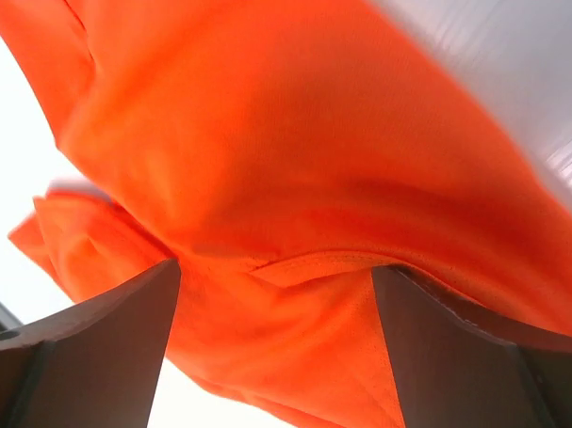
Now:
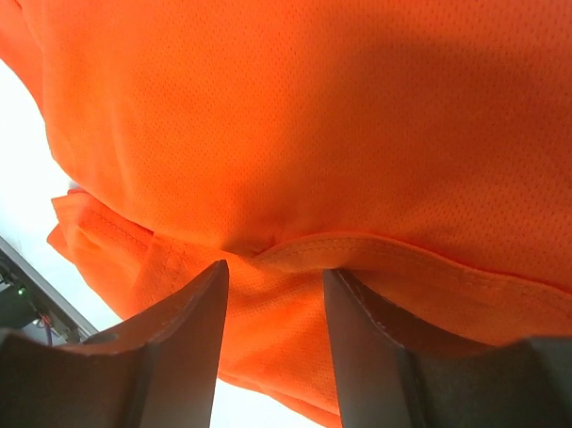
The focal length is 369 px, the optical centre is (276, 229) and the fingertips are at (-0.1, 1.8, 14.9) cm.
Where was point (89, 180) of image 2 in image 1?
[121, 191]
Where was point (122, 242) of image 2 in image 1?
[131, 254]
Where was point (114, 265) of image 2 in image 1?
[106, 275]
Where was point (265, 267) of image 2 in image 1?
[267, 283]
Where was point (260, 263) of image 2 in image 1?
[262, 279]
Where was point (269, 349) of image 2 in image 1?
[275, 359]
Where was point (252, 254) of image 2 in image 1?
[253, 268]
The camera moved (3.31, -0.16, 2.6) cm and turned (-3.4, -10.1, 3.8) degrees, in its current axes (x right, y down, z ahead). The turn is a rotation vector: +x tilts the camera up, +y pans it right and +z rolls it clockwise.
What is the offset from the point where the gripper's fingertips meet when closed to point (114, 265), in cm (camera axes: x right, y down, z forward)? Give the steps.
Match in image 1: (106, 275)
Lens distortion: small
Corrected for the turn = (106, 275) rotated by (3.4, 10.1, -3.8) degrees = (183, 259)
Shift in x = 183 - 114 = 69 px
Pixels from centre = 183 - 276 = -93 px
Depth = (focal length * move right - pixels from centre * move ahead) / shift = (369 * 3.31 - (-93) * 2.6) / 69 = (1221.39 - (-241.8)) / 69 = 1463.19 / 69 = 21.2 cm
Right of the camera = (x - centre x) * depth / focal length = (114 - 276) * 21.2 / 369 = -9.3 cm
Down from the camera = (y - centre y) * depth / focal length = (265 - 229) * 21.2 / 369 = 2.1 cm
From the fingertips = (right, down, depth) - fingertips = (-9.3, 2.1, 21.2) - (-0.1, 1.8, 14.9) = (-9.2, 0.3, 6.3) cm
Between the fingers? no
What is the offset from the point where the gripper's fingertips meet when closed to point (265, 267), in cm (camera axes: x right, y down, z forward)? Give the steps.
Match in image 1: (267, 283)
Lens distortion: small
Corrected for the turn = (267, 283) rotated by (3.4, 10.1, -3.8) degrees = (335, 260)
Shift in x = 335 - 265 = 70 px
Pixels from centre = 335 - 276 = 59 px
Depth = (focal length * move right - pixels from centre * move ahead) / shift = (369 * 3.31 - 59 * 2.6) / 70 = (1221.39 - 153.4) / 70 = 1067.99 / 70 = 15.3 cm
Right of the camera = (x - centre x) * depth / focal length = (265 - 276) * 15.3 / 369 = -0.5 cm
Down from the camera = (y - centre y) * depth / focal length = (267 - 229) * 15.3 / 369 = 1.6 cm
From the fingertips = (right, down, depth) - fingertips = (-0.5, 1.6, 15.3) - (-0.1, 1.8, 14.9) = (-0.4, -0.2, 0.4) cm
Between the fingers? yes
